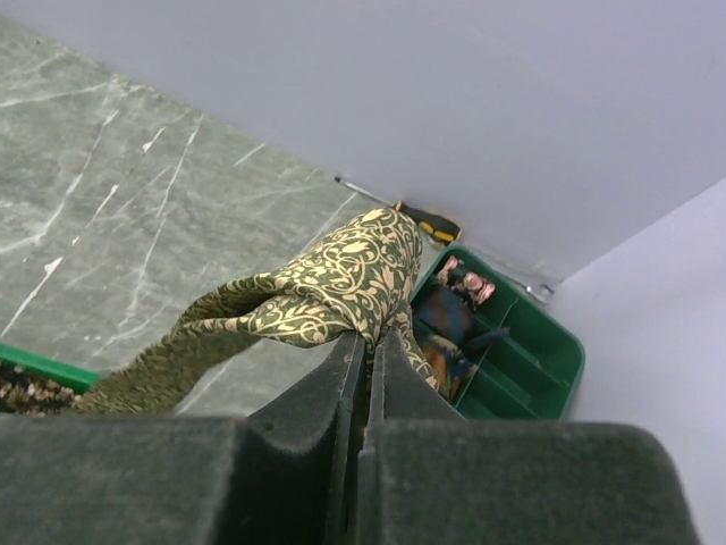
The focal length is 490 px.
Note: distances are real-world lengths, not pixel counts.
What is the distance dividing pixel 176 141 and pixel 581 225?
21.96 inches

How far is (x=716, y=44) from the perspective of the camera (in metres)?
0.418

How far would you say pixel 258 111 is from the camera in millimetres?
675

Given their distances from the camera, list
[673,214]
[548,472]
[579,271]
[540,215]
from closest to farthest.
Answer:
[548,472], [673,214], [540,215], [579,271]

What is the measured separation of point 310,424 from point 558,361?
637 millimetres

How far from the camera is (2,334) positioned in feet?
1.676

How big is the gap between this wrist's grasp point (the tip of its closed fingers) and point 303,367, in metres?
0.459

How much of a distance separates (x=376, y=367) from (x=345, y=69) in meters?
0.535

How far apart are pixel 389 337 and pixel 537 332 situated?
580mm

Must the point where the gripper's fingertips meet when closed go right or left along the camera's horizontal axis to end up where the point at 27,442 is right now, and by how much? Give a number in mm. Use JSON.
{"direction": "left", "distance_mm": 26}

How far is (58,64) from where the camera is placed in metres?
0.662

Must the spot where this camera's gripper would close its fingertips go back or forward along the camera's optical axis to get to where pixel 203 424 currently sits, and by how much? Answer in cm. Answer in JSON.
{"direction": "back", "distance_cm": 11.6}

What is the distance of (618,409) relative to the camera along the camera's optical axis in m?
0.534

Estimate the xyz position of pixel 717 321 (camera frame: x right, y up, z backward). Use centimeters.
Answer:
(34.3, -4.8, -45.3)

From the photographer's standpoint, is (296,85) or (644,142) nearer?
(644,142)

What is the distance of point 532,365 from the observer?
0.628 meters

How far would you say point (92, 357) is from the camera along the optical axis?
527mm

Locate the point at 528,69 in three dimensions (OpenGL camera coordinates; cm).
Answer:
(17.2, 21.1, -50.0)

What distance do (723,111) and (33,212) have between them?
0.740m

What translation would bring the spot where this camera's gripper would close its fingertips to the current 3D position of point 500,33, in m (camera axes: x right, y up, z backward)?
(0.134, 0.255, -0.329)

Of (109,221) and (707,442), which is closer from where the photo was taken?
(707,442)

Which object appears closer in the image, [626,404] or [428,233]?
[626,404]

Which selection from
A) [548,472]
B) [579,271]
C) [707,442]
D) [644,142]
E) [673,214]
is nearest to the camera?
[548,472]

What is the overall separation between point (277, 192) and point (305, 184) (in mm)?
45

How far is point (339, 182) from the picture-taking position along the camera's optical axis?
72.9 cm

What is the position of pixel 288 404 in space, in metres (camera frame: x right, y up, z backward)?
(-0.013, -0.022, -0.085)

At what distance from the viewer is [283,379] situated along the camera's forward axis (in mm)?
579
